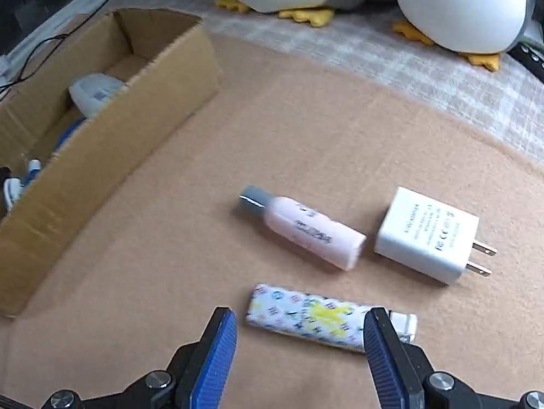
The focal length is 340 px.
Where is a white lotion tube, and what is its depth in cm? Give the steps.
Position in the image: (289, 218)
Edges: (292, 241), (309, 208)
Span in the image = sqrt((309 - 292)^2 + (241 - 208)^2) = 37 px
Real span ≈ 1.9 cm
Depth = focal length * real span / span in the image = 340 * 1.9 / 37 = 17.5 cm
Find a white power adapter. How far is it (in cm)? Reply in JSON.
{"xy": [428, 236], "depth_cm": 15.6}
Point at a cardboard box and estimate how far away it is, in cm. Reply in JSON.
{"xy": [72, 184], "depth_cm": 17.8}
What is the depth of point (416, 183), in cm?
19.6
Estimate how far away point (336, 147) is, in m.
0.214
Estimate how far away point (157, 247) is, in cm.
19.7
